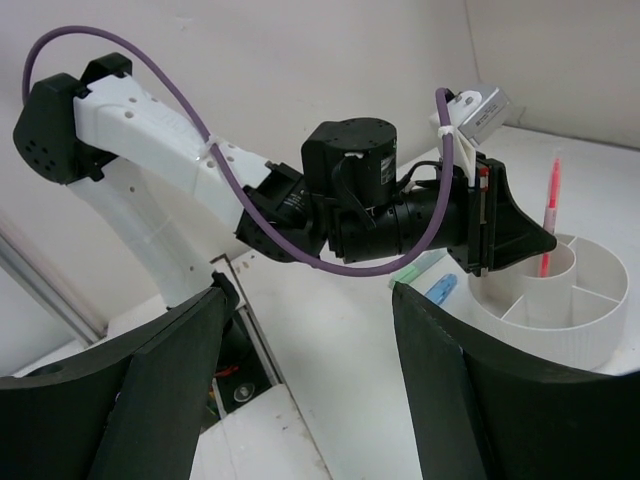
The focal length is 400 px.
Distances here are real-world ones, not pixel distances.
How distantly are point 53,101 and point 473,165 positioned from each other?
1.183ft

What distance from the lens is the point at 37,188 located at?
2.199 ft

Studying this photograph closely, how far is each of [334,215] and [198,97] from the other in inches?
20.71

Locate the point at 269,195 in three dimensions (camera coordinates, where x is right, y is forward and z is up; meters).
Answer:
(-0.046, 0.349, 0.042)

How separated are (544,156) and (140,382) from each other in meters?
0.837

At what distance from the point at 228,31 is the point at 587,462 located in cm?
79.2

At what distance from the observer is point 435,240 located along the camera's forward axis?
0.334m

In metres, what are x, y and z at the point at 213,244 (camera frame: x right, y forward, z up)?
(-0.233, 0.847, -0.004)

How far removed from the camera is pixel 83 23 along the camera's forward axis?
2.000ft

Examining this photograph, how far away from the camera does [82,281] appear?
76.1cm

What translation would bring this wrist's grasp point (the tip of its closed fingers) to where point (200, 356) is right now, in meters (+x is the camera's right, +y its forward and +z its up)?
(-0.031, -0.032, -0.015)

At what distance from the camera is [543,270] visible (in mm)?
401

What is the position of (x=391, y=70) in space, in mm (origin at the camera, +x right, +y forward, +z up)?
(151, 855, 375)

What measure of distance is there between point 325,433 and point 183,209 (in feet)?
1.726

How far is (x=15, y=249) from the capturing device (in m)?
0.663

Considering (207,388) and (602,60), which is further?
(602,60)

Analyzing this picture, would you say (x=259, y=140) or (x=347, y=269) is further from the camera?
(x=259, y=140)

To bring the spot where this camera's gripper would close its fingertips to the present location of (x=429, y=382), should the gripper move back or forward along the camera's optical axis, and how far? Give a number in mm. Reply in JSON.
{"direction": "back", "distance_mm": 51}

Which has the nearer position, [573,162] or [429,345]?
[429,345]

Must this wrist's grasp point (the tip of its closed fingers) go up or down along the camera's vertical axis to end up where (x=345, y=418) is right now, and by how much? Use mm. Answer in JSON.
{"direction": "down", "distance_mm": 187}

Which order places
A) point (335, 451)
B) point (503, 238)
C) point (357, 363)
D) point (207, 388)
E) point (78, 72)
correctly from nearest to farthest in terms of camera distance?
point (207, 388)
point (503, 238)
point (335, 451)
point (357, 363)
point (78, 72)

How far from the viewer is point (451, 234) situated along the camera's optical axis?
33.1cm

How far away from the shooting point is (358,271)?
0.984ft

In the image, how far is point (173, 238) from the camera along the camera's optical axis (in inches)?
18.70

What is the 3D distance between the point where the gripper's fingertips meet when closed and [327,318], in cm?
46.6

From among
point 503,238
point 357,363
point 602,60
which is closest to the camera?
point 503,238

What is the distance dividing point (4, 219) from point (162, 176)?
1.579 feet
